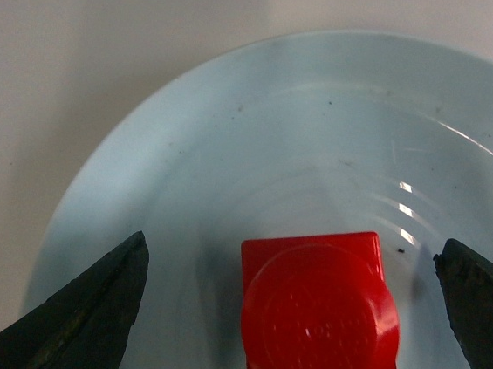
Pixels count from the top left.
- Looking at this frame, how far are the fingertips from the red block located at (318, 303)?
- about 34 mm
